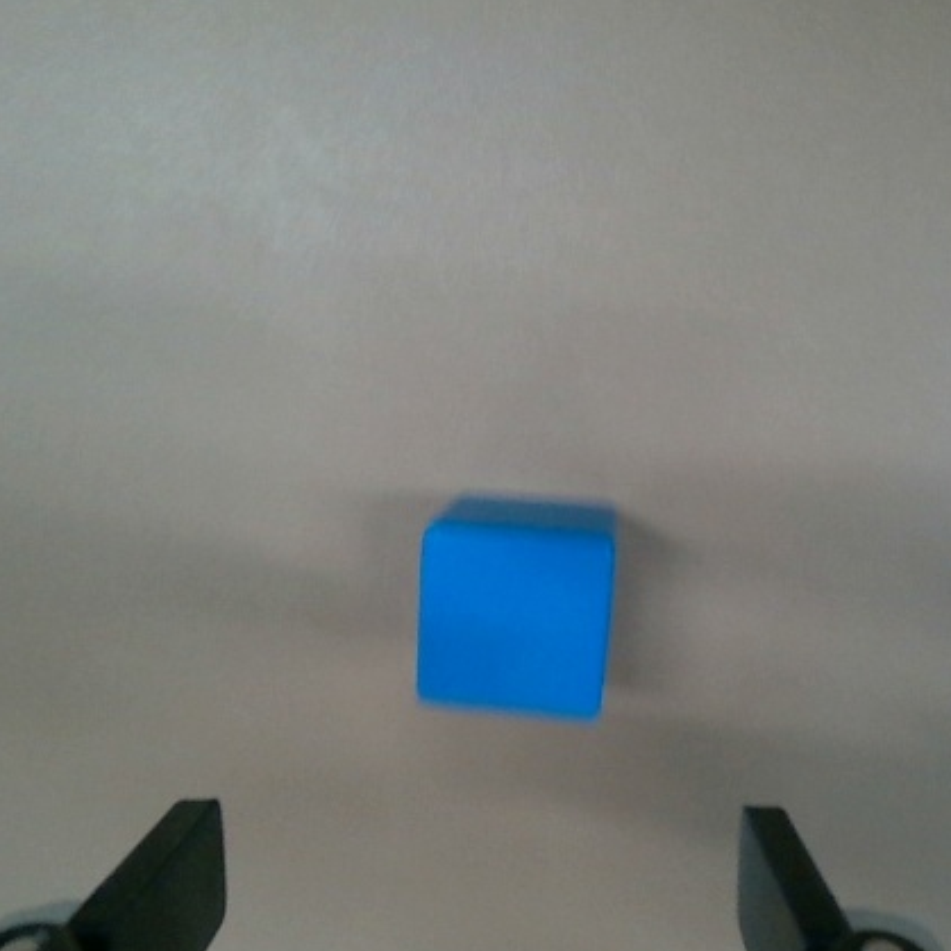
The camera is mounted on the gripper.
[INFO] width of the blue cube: 51 millimetres
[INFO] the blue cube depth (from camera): 225 millimetres
